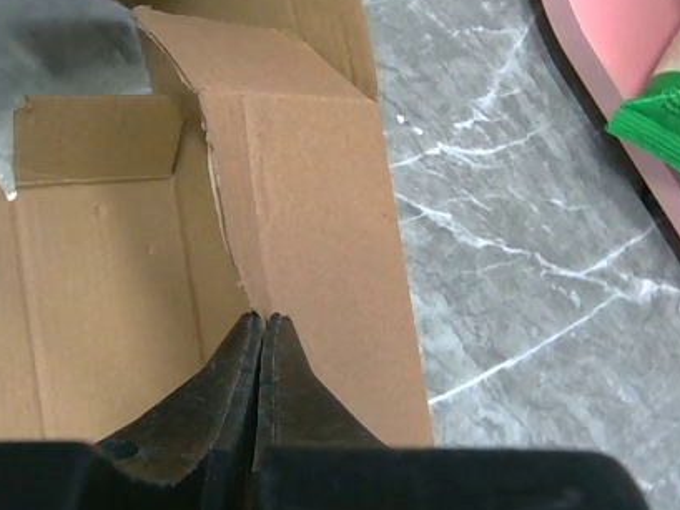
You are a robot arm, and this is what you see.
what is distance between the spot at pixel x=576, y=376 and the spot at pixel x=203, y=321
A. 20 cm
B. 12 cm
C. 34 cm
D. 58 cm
A
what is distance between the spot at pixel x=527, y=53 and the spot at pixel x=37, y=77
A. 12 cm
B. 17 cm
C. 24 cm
C
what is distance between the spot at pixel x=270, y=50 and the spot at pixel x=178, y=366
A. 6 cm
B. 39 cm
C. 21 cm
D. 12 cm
D
